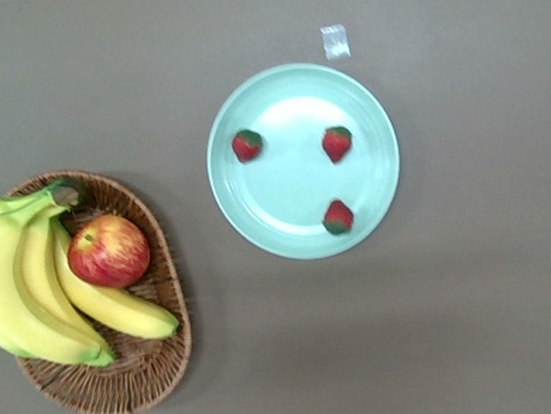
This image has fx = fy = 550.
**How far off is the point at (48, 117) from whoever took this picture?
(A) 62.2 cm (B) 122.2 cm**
(A)

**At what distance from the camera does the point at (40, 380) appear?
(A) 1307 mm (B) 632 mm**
(B)

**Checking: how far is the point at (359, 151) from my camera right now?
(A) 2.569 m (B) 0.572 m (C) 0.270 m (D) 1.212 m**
(B)

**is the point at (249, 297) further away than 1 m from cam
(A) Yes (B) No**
(B)

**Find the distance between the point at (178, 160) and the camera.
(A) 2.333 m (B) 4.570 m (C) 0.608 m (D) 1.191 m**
(C)

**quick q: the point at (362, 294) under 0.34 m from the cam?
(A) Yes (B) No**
(B)

